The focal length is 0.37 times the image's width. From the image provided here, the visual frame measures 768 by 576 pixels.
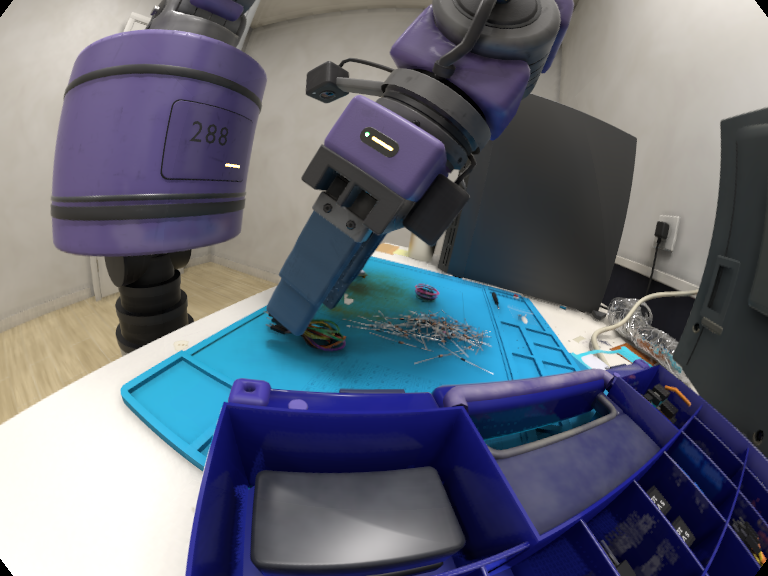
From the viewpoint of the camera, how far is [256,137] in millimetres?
2060

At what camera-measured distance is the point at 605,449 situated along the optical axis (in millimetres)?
77

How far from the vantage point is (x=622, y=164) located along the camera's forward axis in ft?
1.157

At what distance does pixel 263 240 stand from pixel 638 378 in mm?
2523

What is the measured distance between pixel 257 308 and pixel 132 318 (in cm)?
29.0

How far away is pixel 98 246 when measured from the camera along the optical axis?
0.640 ft

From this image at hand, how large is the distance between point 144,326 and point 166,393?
0.341 meters

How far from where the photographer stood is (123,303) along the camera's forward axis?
321 mm

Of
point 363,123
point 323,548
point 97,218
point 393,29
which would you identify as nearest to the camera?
point 323,548

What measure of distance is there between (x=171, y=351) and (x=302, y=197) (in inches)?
84.15

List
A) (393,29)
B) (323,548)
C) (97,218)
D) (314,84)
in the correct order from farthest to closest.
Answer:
1. (393,29)
2. (97,218)
3. (314,84)
4. (323,548)

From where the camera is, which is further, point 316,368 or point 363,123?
point 316,368

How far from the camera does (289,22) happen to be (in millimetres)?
1682

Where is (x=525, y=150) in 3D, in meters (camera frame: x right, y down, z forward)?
(0.240, -0.233, 0.400)

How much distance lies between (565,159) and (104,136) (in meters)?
0.648

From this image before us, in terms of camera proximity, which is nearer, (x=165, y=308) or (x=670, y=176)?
(x=165, y=308)

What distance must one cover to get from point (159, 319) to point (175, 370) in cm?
31.6

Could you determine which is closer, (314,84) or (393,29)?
(314,84)

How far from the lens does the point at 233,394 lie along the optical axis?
0.075 metres

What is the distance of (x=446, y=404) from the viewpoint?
89mm

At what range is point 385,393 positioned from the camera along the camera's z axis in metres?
0.094

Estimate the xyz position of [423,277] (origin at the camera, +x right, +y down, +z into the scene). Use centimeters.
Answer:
(6.2, -1.6, 43.9)

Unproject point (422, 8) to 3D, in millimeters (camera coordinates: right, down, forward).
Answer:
(298, -2164, 1414)
